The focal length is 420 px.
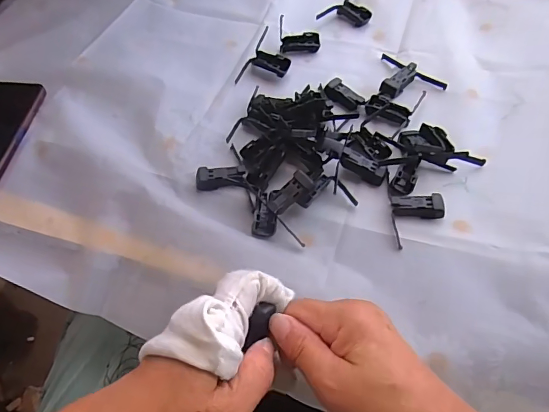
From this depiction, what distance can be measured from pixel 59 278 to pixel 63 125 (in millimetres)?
173

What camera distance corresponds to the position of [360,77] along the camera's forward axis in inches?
19.21

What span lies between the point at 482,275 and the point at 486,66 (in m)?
0.263

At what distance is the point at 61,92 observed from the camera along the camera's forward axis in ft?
1.589

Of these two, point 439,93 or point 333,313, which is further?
point 439,93

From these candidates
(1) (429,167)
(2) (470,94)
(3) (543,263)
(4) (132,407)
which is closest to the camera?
(4) (132,407)

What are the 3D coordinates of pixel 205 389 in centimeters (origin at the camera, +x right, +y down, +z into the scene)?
(-3.6, 9.6, 22.0)

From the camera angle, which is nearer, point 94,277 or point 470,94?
point 94,277

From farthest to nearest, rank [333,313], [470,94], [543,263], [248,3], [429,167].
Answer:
[248,3] > [470,94] > [429,167] > [543,263] > [333,313]

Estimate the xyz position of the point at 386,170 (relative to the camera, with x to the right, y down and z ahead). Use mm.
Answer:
(108, -34, 409)

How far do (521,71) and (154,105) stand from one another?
1.330 ft

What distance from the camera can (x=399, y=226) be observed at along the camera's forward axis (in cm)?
38.5

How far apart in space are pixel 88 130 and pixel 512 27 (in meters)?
0.508

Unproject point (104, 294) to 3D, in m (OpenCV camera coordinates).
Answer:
(-0.150, 0.078, 0.370)

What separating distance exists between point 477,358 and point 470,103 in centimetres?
27.4

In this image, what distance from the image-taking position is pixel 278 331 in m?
0.265

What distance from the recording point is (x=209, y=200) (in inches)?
16.08

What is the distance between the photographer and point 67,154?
0.426 meters

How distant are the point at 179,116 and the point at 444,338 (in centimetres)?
33.2

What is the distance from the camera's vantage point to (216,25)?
54.9 centimetres

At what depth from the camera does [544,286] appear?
13.06 inches

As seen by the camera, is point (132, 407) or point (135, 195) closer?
point (132, 407)

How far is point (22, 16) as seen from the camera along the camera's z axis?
1.839 feet
